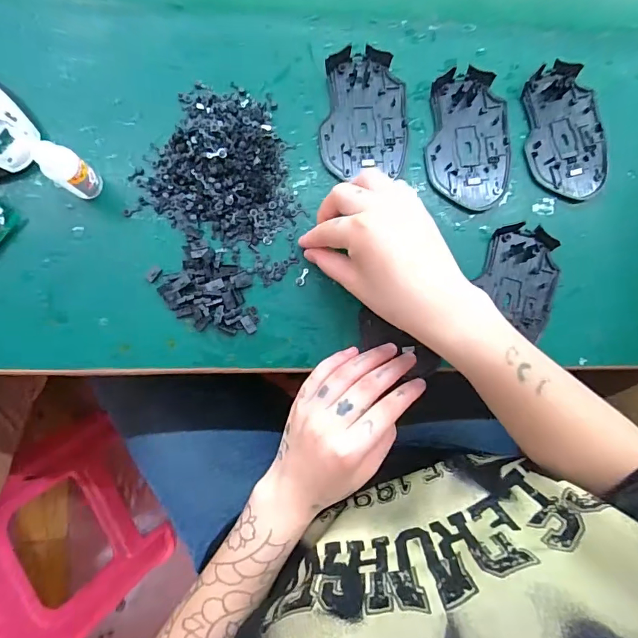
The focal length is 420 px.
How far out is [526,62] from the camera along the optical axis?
0.368m

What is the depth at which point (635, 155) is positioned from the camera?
37.5cm

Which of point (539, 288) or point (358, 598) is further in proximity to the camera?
point (539, 288)

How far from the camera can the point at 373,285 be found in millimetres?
278

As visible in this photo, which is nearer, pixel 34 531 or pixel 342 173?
pixel 342 173

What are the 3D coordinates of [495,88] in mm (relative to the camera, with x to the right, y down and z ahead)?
(152, -199, 361)

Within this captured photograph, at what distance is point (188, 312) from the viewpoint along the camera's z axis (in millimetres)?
336

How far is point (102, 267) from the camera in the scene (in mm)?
339

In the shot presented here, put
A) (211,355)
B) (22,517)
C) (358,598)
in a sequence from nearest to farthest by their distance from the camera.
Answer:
(358,598), (211,355), (22,517)

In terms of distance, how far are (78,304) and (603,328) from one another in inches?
17.23

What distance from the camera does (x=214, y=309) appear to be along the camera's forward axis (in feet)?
1.097

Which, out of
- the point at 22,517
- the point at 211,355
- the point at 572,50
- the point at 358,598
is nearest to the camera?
the point at 358,598

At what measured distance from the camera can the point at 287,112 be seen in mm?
351

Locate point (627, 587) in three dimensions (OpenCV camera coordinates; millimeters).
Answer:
(166, 144, 225)

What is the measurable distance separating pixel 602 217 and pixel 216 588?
453mm

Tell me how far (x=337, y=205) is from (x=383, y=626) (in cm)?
26.5

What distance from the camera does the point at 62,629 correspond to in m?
0.640

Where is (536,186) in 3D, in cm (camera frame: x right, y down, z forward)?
(19.1, -11.6, 36.6)

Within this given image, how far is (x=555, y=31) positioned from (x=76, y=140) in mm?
431

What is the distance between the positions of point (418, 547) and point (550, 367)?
16.3 centimetres

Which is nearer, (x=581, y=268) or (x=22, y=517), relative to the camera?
(x=581, y=268)

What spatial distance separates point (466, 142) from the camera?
0.359 meters

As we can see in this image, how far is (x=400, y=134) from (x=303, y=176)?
0.091 metres
